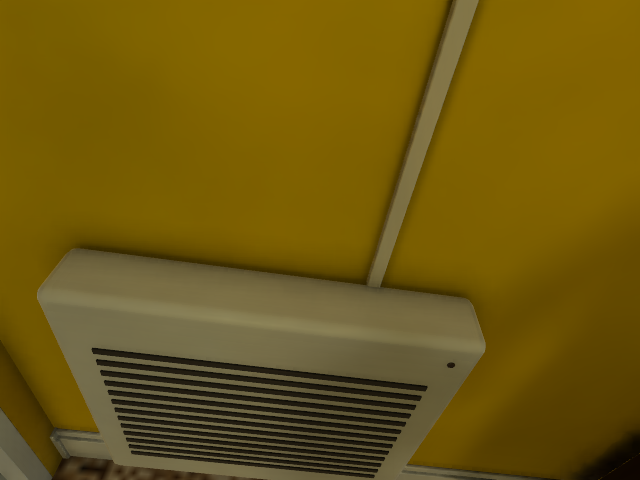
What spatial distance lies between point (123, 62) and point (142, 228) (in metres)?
0.155

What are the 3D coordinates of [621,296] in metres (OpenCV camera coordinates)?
(0.316, 0.059, 0.420)

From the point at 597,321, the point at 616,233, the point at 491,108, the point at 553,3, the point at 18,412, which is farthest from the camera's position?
the point at 18,412

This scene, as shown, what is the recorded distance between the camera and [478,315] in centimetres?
44.8

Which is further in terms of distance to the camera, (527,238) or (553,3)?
(527,238)

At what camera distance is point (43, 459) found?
2.138 ft

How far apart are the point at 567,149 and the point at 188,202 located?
1.054 feet

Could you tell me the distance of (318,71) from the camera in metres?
0.286

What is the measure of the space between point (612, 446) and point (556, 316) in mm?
369

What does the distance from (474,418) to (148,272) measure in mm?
505

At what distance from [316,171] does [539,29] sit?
18.4 centimetres

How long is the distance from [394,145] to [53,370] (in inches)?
21.81

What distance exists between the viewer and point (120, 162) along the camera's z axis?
13.41 inches

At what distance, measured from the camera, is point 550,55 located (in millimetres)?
274

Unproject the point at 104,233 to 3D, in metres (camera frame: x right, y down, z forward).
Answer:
(-0.211, -0.006, 0.392)

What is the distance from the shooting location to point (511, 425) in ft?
1.984

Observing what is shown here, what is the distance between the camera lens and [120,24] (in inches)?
10.71

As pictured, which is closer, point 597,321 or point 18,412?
point 597,321

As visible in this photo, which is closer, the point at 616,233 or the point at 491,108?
the point at 491,108

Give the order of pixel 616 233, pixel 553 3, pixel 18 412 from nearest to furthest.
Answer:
1. pixel 553 3
2. pixel 616 233
3. pixel 18 412

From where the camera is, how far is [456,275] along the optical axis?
41.0cm

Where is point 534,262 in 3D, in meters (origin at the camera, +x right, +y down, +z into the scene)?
(0.211, 0.022, 0.394)

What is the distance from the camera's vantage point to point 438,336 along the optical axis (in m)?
0.376
